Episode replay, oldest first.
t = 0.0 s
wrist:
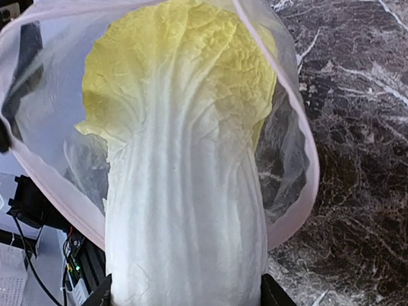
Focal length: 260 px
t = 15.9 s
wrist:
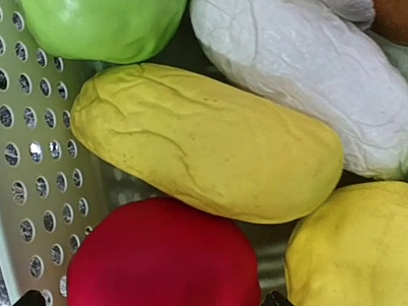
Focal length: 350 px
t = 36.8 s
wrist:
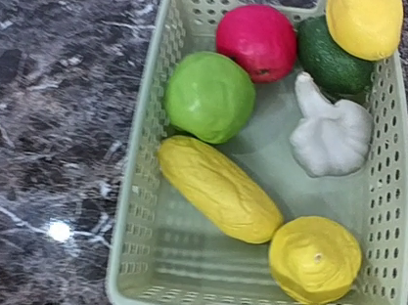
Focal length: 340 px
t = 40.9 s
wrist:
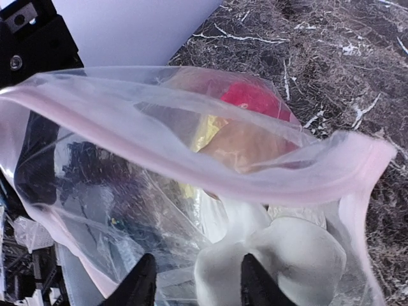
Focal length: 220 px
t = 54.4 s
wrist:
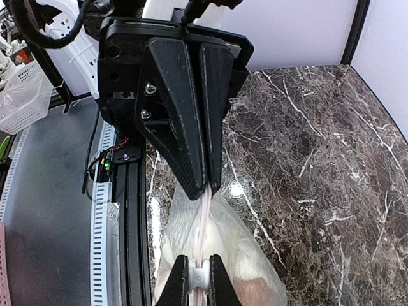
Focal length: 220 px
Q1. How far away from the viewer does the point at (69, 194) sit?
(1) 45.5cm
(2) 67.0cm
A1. (1)

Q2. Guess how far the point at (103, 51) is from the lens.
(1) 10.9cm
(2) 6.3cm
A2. (1)

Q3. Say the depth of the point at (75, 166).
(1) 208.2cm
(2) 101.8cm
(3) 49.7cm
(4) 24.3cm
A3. (3)

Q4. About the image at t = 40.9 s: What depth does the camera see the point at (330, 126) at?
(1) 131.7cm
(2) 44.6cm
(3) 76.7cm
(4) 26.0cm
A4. (4)

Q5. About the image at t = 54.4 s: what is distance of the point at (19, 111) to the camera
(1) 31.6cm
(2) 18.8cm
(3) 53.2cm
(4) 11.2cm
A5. (3)

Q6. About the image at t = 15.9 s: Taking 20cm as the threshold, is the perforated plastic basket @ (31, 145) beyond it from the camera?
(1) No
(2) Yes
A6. (1)

